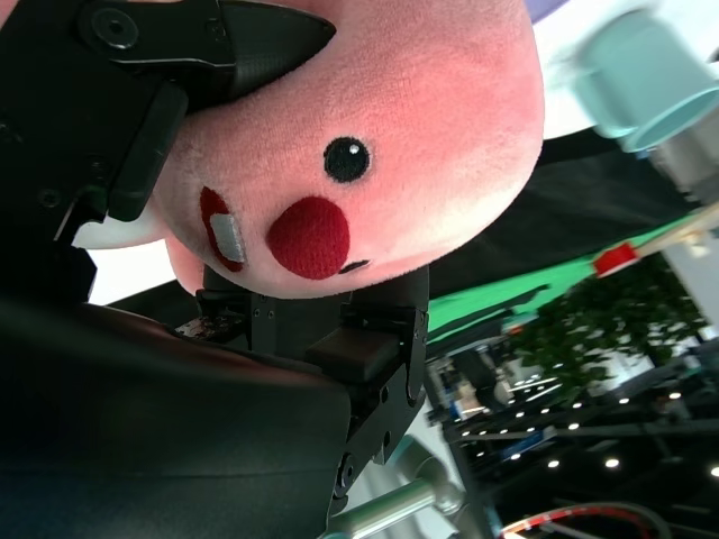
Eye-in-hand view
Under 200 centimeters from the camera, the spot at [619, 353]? No.
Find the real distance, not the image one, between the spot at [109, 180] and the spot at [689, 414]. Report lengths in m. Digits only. 5.357
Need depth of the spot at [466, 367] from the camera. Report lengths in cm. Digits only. 417.5
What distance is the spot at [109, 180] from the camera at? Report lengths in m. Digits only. 0.063
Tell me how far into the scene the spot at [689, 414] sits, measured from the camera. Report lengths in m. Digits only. 4.173
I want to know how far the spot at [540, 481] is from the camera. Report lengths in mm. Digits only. 4826
